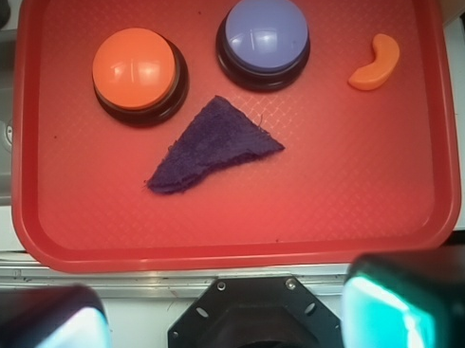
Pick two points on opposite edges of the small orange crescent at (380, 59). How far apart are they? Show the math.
True size ~ 5.8 cm
Edge pixels: (361, 90), (393, 38)
Size in the image = sqrt((393 - 361)**2 + (90 - 38)**2) = 61 px
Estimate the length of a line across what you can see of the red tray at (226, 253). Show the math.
True size ~ 40.7 cm
Edge pixels: (13, 116), (453, 116)
Size in the image = 453 - 13 = 440 px
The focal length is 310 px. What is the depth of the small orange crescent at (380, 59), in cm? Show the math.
Depth = focal length * true size / size in the image = 310 * 5.8 / 61 = 29.5 cm
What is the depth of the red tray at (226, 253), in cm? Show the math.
Depth = focal length * true size / size in the image = 310 * 40.7 / 440 = 28.7 cm
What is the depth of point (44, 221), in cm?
27.8
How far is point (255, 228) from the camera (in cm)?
28.4
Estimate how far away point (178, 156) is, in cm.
26.8
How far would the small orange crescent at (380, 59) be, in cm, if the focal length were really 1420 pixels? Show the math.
Depth = focal length * true size / size in the image = 1420 * 5.8 / 61 = 135.0 cm
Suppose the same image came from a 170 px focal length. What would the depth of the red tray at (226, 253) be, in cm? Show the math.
Depth = focal length * true size / size in the image = 170 * 40.7 / 440 = 15.7 cm
